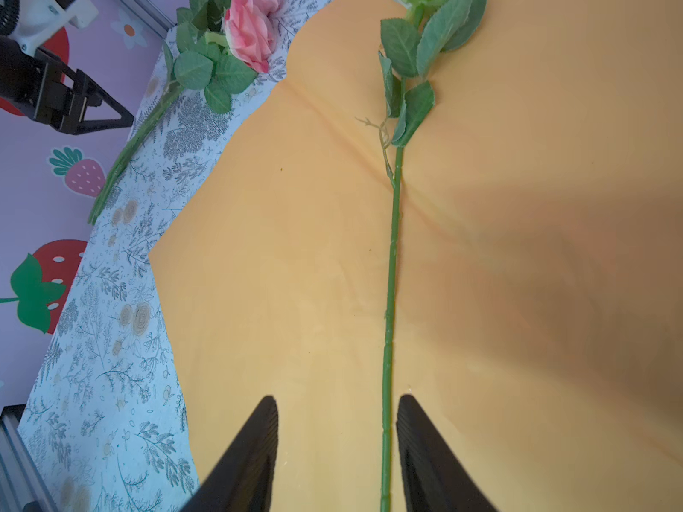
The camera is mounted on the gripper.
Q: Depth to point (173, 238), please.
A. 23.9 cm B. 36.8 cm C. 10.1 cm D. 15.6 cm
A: B
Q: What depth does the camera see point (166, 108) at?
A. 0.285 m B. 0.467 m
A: B
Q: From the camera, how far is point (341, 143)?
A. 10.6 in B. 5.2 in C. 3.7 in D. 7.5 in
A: A
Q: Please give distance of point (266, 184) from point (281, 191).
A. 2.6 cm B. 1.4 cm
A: A
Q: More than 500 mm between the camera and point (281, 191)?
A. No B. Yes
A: A
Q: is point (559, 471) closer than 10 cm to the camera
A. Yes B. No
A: B
